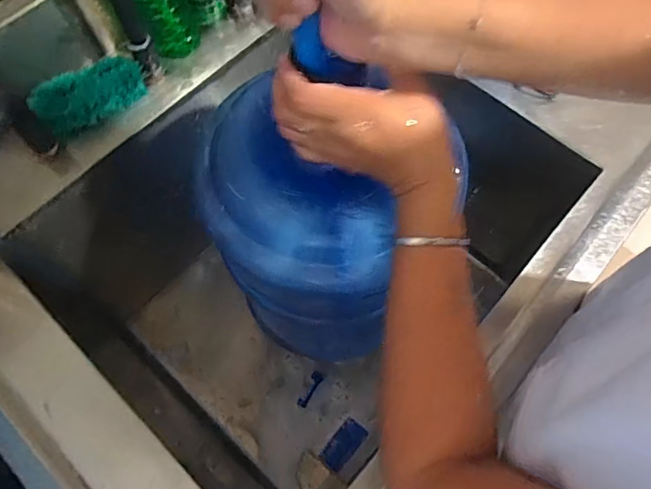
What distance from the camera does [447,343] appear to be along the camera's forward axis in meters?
0.32

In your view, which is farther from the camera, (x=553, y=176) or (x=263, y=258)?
(x=553, y=176)

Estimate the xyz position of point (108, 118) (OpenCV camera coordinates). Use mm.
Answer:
(-252, -146, 548)

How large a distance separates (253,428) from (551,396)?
59.9cm

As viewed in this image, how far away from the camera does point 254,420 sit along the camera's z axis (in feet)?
2.52

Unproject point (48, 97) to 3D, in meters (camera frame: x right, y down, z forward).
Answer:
(-0.305, -0.161, 0.520)

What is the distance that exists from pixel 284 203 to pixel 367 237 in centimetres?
7.8

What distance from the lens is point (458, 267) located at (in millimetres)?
335

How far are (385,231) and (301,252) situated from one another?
0.07 meters

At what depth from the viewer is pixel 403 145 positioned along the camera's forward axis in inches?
12.89

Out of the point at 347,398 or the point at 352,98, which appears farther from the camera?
the point at 347,398

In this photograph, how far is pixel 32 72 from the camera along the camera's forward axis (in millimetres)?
603

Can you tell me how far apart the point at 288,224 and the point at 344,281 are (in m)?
0.07

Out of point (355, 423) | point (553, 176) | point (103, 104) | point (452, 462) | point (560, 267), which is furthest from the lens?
point (553, 176)

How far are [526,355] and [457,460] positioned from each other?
212 mm

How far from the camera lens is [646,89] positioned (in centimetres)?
29.4

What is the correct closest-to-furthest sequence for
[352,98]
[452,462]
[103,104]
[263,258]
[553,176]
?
[452,462] < [352,98] < [263,258] < [103,104] < [553,176]

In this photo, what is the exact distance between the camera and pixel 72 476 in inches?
16.17

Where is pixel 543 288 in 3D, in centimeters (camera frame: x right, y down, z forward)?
(22.1, 4.5, 47.8)

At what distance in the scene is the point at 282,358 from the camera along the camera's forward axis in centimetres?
79.1

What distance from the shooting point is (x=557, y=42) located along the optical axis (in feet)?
0.90

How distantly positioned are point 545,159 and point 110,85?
68.6 centimetres

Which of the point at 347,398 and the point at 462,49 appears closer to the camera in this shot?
the point at 462,49
